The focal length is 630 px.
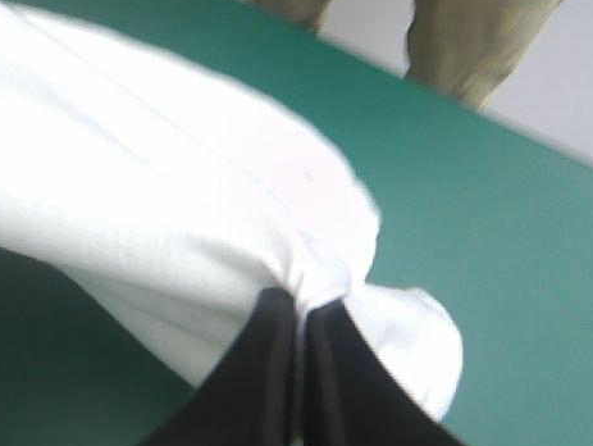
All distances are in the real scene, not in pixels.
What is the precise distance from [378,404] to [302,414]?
1.24 inches

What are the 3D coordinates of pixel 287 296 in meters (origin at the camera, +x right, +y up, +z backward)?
(-0.002, -0.013, -0.116)

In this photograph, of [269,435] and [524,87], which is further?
[524,87]

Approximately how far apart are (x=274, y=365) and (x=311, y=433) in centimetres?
1.5

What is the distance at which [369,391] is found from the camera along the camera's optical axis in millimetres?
85

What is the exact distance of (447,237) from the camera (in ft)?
1.16

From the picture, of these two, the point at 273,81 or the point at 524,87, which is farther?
the point at 524,87

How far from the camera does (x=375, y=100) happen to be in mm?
385

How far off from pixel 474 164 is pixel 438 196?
1.36 inches

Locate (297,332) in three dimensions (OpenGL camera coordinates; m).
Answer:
(0.000, -0.018, -0.104)

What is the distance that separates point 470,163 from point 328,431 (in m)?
0.32

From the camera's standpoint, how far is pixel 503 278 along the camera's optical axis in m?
0.35

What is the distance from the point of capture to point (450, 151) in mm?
377

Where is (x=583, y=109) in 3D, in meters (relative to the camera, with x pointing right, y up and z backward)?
(0.633, 0.251, -1.396)

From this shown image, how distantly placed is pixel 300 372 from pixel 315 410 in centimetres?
1.7

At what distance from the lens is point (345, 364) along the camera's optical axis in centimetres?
9.2

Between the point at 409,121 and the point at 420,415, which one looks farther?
the point at 409,121

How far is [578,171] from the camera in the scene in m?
0.38

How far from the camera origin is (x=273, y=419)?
79mm

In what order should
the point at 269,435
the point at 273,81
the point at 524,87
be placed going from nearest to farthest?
1. the point at 269,435
2. the point at 273,81
3. the point at 524,87

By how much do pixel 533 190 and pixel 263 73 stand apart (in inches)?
6.87

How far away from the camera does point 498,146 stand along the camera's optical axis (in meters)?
0.38

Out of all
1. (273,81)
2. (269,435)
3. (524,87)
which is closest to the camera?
(269,435)
